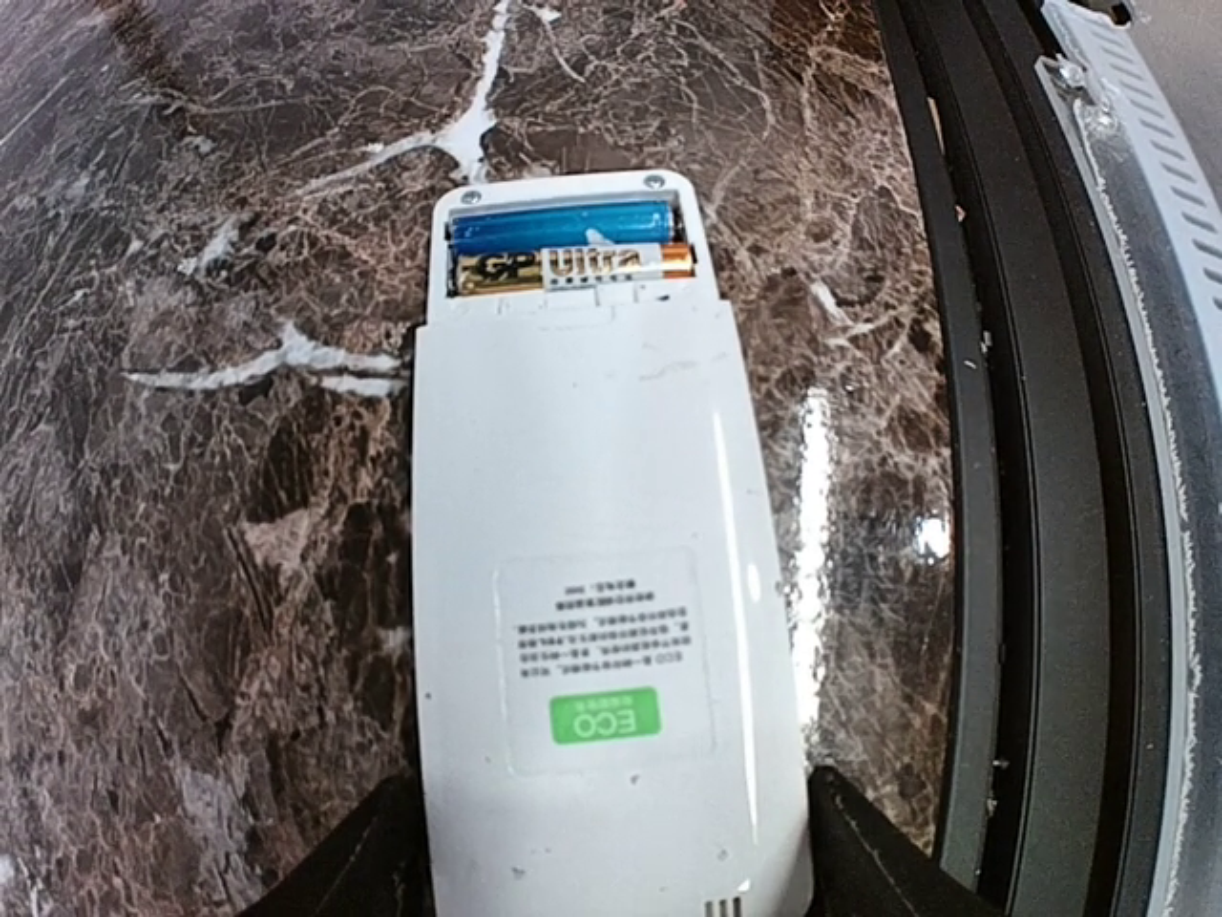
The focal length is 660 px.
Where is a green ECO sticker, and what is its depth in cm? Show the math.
Position in the image: (602, 717)
Edges: (550, 722), (658, 710)
Apparent size = √((658 - 550)² + (722 - 710)²) = 109 px
Real size ≈ 1.5 cm
Distance = focal length · real size / apparent size = 660 · 1.5 / 109 = 9.1 cm
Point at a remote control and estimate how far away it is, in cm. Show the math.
Position in the image: (592, 574)
Edges: (413, 562), (773, 539)
Apparent size = √((773 - 413)² + (562 - 539)²) = 361 px
Real size ≈ 5.3 cm
Distance = focal length · real size / apparent size = 660 · 5.3 / 361 = 9.7 cm
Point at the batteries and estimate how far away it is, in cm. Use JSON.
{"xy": [566, 256], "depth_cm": 11.4}
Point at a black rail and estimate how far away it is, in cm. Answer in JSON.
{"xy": [974, 478], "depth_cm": 11.3}
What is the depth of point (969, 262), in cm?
13.1
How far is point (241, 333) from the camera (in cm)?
12.8
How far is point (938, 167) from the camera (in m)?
0.141
